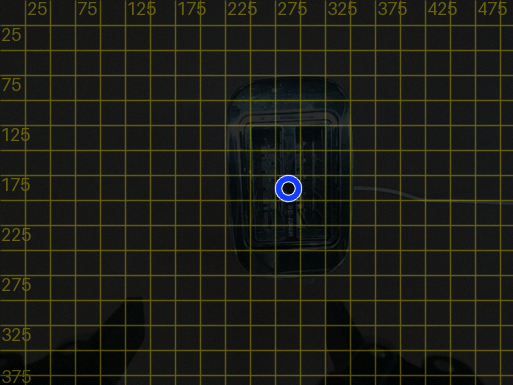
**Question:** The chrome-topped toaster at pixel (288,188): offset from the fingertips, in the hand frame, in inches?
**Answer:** right: 1.9, up: 1.6, forward: 8.7

